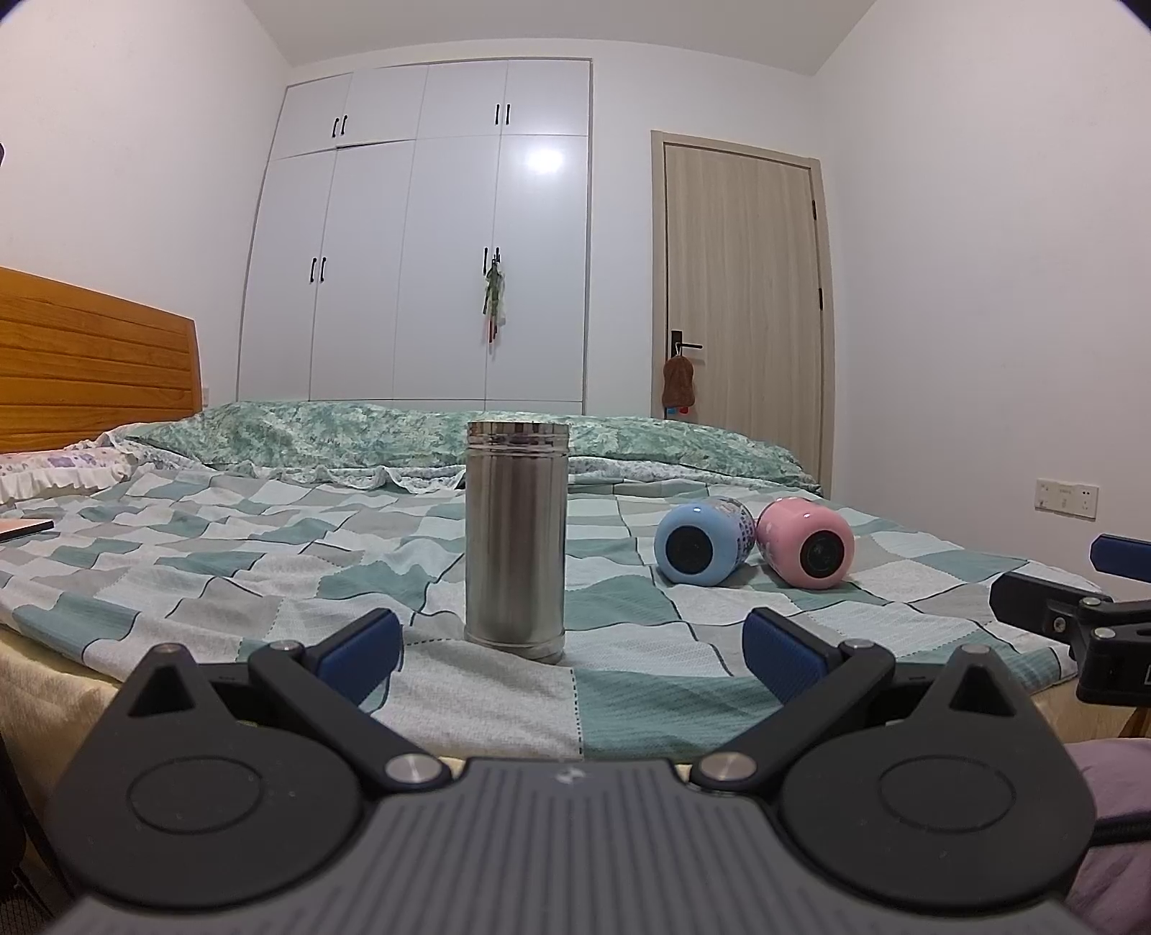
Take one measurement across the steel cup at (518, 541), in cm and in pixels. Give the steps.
Actual size ≈ 5.9 cm
Endpoints: (465, 540), (565, 543)
Apparent size = √((565 − 465)² + (543 − 540)²) = 100 px
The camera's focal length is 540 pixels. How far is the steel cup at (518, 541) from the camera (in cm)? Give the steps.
Depth = focal length × actual size / apparent size = 540 × 5.9 / 100 = 31.9 cm
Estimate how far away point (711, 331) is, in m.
2.380
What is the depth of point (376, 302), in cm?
229.3
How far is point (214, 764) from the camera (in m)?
0.052
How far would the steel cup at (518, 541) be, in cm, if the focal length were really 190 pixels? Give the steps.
Depth = focal length × actual size / apparent size = 190 × 5.9 / 100 = 11.2 cm
